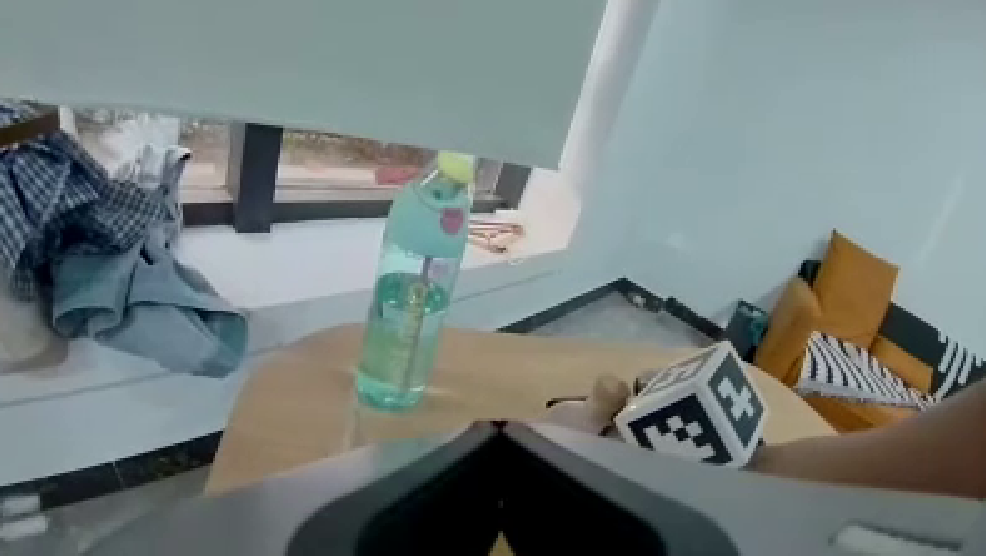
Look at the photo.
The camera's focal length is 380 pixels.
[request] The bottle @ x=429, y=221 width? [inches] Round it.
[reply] Maybe 3 in.
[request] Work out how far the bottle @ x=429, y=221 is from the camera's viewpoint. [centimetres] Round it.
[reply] Maybe 31 cm.
